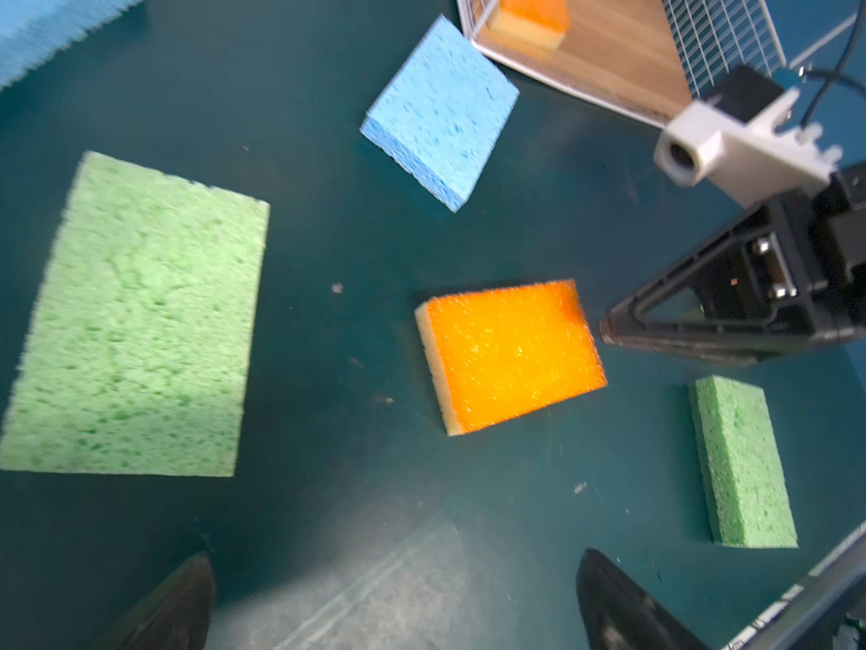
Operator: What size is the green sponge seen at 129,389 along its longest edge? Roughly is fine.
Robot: roughly 4 inches
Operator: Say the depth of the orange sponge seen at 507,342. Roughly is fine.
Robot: roughly 8 inches
